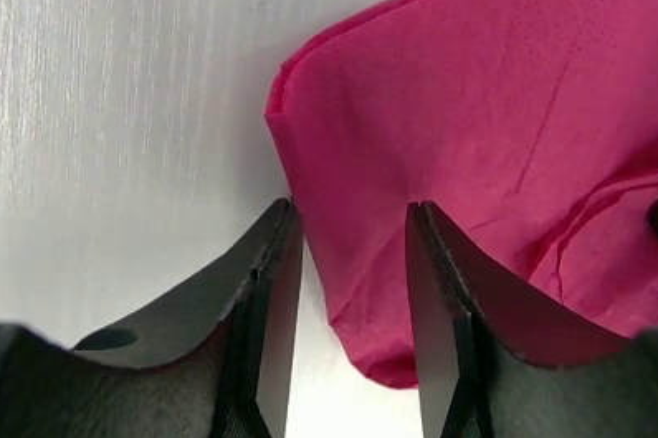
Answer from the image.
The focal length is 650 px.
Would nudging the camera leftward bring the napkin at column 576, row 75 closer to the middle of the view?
no
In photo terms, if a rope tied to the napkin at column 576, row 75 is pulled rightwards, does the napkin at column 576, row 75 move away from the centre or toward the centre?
away from the centre
